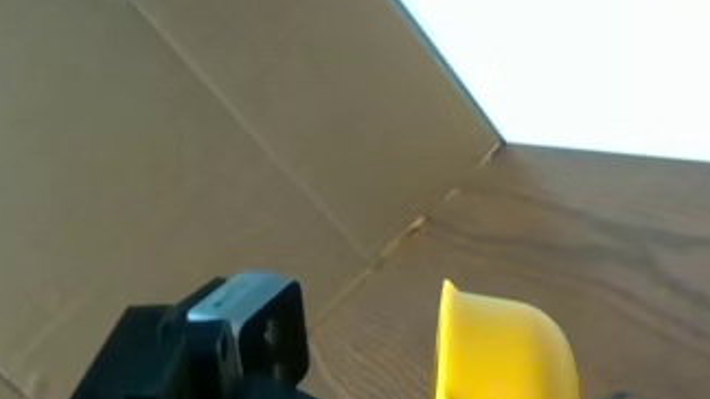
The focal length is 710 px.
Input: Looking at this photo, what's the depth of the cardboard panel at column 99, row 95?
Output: The cardboard panel at column 99, row 95 sits about 28.5 in away.
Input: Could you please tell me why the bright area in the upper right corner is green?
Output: It isn't green; it's white.
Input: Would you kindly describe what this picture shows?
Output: A black and grey piece and a smooth, rounded yellow piece appear at the bottom edge, in front of brown surfaces with a bright white area at the upper right.
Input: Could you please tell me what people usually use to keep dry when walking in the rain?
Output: An umbrella or a raincoat.
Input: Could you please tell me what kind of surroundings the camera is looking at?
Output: The camera is looking at plain brown surfaces that meet along a seam, one of them with a wood-grain look.
